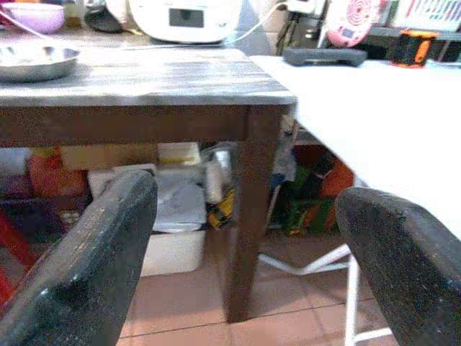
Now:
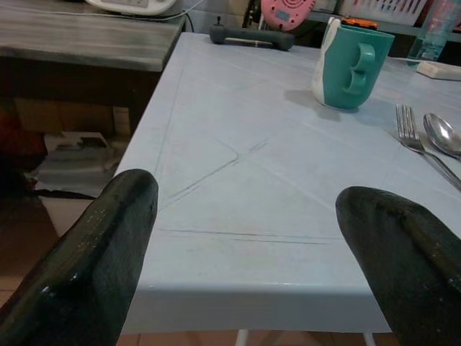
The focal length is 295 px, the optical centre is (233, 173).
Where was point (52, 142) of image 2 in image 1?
[97, 178]
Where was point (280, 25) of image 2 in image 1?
[346, 42]
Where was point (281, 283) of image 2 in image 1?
out of view
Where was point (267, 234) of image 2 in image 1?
out of view
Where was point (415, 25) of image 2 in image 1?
[457, 31]
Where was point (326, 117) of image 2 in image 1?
out of view
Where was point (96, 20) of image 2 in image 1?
[167, 52]
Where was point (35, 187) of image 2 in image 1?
hidden
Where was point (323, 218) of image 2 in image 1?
out of view
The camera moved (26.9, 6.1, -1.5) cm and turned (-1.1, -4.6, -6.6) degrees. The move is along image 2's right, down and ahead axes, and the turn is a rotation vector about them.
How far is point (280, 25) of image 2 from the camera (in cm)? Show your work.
Match in image 1: (346, 42)
Lens distortion: small
With the camera's turn undone = (346, 42) rotated by (1.1, 4.6, 6.6) degrees = (391, 46)
Shift in x = 391 - 280 = 111 px
Pixels from centre = 391 - 233 = 158 px
Depth = (focal length * move right - pixels from centre * move ahead) / shift = (295 * 26.9 - 158 * (-1.5)) / 111 = (7935.5 - (-237)) / 111 = 8172.5 / 111 = 73.6 cm
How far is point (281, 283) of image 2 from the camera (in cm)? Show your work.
Match in image 1: out of view, so can't triangulate
Depth ~ 15.6 cm
